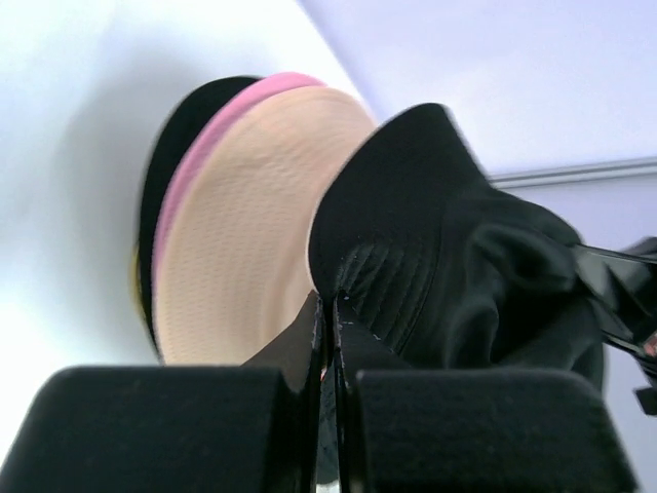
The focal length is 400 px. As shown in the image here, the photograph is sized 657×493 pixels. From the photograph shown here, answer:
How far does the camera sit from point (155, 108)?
0.322 metres

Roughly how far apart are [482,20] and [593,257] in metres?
0.421

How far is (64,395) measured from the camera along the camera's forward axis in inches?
1.35

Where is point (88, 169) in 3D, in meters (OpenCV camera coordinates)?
(-0.165, -0.053, 0.274)

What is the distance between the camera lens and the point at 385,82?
26.99 inches

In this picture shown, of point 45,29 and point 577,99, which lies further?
point 577,99

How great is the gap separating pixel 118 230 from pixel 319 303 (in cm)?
22.4

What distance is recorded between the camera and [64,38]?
26.2 cm

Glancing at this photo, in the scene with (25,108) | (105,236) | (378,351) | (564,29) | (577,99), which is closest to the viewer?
(378,351)

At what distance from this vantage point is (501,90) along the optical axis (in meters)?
0.671

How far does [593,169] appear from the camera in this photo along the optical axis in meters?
0.849

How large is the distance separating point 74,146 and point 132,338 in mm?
141

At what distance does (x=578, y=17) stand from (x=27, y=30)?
1.985ft

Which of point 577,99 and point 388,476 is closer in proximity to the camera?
point 388,476

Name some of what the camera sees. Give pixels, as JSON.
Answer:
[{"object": "pink hat", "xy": [221, 128]}, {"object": "black hat", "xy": [169, 139]}]

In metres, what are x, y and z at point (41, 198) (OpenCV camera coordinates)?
(-0.179, -0.030, 0.248)

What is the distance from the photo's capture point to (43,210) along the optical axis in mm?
248

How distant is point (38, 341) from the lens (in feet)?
0.800
